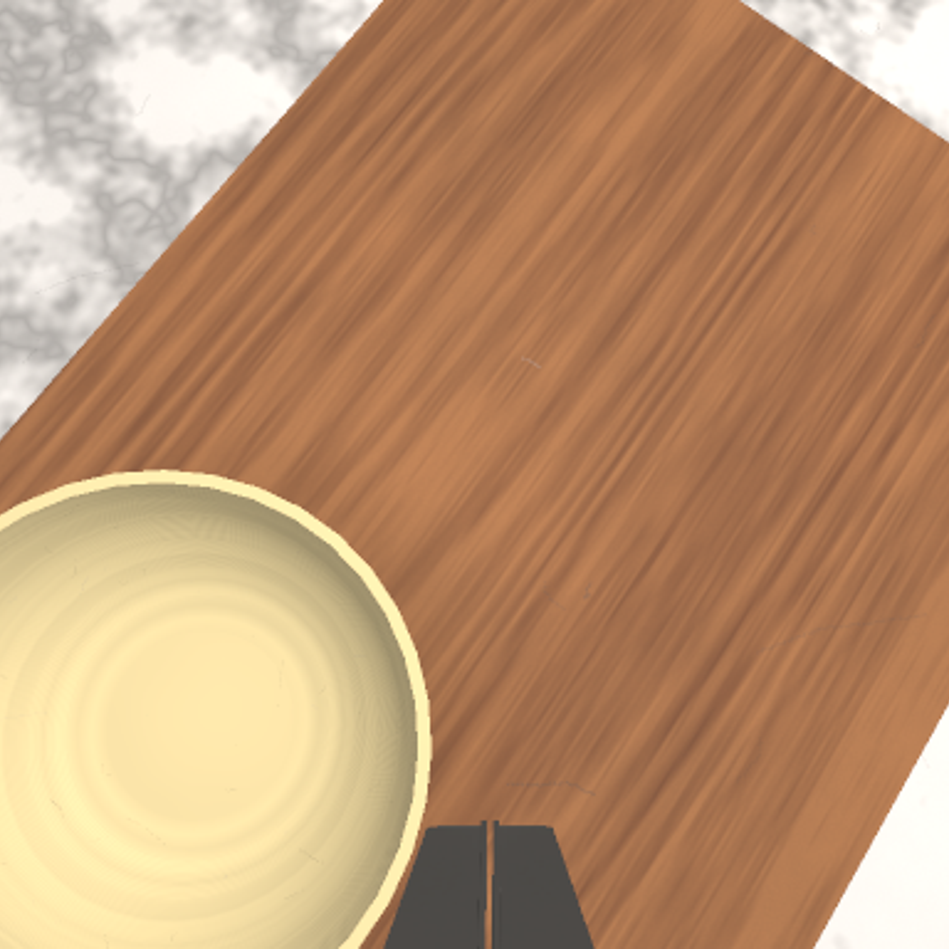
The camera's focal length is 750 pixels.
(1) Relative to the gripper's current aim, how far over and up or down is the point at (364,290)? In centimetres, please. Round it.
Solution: 4 to the left and 7 up
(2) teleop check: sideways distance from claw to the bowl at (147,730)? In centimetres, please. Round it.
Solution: 9 to the left
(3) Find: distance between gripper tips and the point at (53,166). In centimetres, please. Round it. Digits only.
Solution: 24
